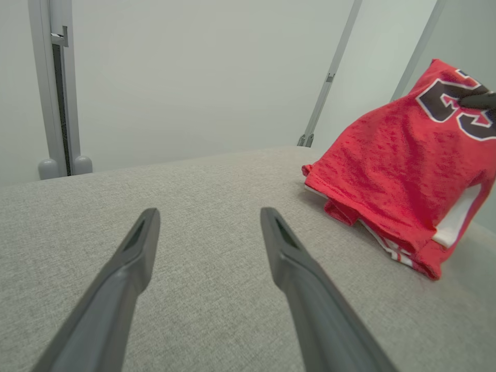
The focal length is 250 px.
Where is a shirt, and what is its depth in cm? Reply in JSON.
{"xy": [401, 176], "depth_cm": 26.7}
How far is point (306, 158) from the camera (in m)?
0.502
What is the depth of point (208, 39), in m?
0.659
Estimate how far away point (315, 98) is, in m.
1.098
